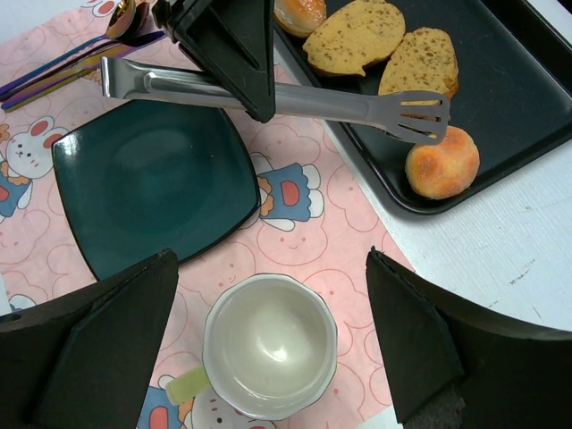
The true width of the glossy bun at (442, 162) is 7.0 cm.
